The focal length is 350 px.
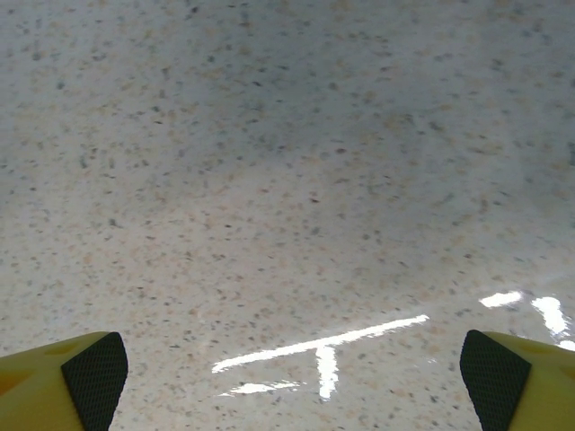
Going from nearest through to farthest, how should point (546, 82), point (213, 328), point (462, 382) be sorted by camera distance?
1. point (546, 82)
2. point (462, 382)
3. point (213, 328)

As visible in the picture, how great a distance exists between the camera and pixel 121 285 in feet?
0.58

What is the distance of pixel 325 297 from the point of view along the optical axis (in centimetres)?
15.2

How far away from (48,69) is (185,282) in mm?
118

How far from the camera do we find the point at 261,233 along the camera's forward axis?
6.04 inches

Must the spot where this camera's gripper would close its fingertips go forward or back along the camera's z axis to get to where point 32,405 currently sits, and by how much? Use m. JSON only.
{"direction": "back", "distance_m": 0.031}

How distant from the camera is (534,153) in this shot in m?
0.12

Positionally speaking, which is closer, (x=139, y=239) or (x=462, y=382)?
(x=462, y=382)

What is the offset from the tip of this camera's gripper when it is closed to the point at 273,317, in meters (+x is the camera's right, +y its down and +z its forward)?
(-0.008, 0.010, 0.067)

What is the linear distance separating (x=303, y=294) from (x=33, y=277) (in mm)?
149

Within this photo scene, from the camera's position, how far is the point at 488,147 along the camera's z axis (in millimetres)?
127

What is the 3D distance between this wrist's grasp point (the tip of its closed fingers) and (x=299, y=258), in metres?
0.06

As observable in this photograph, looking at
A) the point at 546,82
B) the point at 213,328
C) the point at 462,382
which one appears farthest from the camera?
the point at 213,328

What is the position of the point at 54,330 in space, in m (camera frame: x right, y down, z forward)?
(-0.129, 0.062, 0.192)

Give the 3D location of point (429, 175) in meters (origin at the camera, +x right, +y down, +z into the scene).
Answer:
(0.054, -0.017, 0.133)

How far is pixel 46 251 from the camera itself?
7.21 inches

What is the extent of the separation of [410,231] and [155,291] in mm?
122

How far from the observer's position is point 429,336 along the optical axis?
0.14 meters

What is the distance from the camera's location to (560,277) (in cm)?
12.9

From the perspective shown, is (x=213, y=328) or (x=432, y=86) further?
(x=213, y=328)

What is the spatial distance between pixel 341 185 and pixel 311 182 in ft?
0.04

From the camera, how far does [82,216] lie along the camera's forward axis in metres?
0.17

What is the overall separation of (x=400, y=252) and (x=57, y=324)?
0.18 metres

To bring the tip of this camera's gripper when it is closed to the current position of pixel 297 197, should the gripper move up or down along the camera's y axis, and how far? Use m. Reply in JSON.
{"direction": "up", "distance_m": 0.044}

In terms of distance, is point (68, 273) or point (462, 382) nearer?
point (462, 382)

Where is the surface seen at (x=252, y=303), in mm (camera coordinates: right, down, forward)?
(-16, 38, 161)

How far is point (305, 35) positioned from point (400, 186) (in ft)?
0.23
